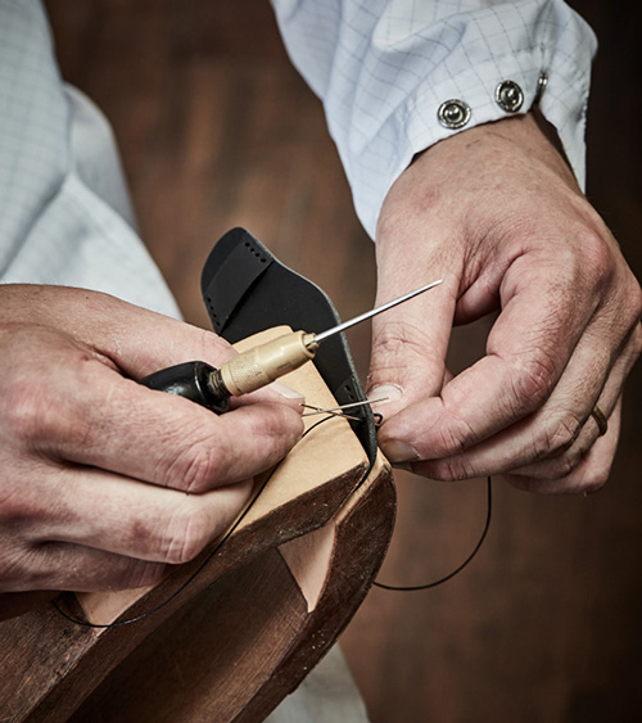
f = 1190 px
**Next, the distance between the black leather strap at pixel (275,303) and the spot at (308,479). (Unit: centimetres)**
9.3

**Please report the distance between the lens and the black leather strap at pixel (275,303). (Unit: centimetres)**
53.9

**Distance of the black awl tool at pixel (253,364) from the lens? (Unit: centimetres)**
45.8

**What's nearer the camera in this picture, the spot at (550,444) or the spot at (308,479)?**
spot at (308,479)

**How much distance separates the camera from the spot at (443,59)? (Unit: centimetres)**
62.8

